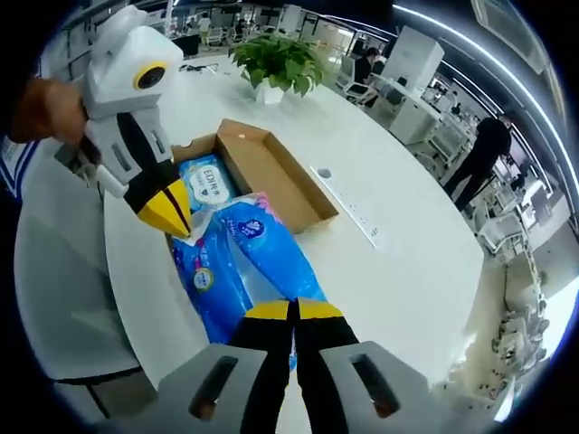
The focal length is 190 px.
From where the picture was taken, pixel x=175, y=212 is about 13.6 centimetres away.
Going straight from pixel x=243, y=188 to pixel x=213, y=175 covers 9.9 centimetres.
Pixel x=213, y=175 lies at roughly 39.5 centimetres from the camera.
